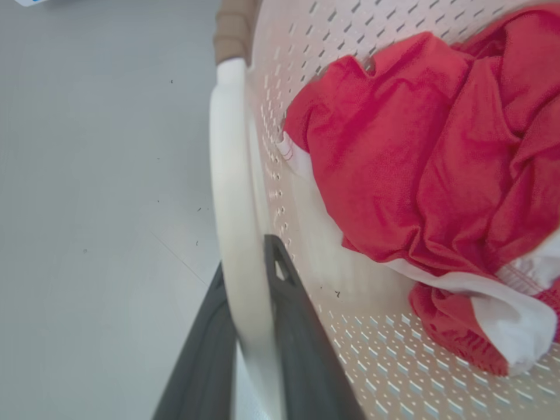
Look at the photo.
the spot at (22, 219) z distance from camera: 9 in.
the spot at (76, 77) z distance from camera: 8 in.
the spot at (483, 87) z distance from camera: 6 in.
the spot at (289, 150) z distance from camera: 7 in.
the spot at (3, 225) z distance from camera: 9 in.
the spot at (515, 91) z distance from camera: 6 in.
